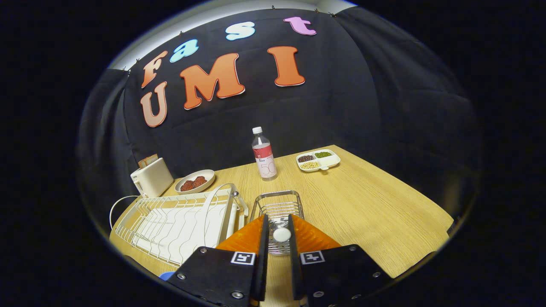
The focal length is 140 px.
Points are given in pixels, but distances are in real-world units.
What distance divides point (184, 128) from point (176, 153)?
175 mm

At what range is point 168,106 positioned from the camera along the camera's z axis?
53.6 centimetres

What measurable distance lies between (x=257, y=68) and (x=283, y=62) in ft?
0.419

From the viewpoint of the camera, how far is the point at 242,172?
52.9 centimetres

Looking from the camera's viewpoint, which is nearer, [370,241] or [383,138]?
[370,241]

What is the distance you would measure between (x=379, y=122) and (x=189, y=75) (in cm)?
110.1

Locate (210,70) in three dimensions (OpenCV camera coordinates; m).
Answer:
(-0.330, -0.499, 0.495)

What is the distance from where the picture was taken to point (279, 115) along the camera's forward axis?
0.618m

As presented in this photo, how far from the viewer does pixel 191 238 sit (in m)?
0.211

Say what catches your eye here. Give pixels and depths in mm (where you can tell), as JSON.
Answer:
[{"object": "spoon", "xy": [282, 234], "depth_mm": 107}, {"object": "plastic bottle", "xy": [263, 154], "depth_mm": 409}, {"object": "white toaster", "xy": [151, 177]}, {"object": "white dish rack", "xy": [178, 221], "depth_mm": 265}, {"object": "wire basket", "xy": [277, 205]}, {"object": "wooden table", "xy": [376, 212], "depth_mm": 201}]

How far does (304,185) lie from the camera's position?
36.7 centimetres

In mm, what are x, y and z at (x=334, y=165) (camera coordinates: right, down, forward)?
(175, 24, 409)

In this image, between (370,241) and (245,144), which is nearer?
(370,241)

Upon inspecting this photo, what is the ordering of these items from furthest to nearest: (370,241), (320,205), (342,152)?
(342,152) > (320,205) > (370,241)

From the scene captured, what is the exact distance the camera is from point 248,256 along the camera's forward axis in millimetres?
67

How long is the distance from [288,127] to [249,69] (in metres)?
0.383

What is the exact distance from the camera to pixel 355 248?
65 millimetres

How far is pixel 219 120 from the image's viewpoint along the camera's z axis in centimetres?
60.1
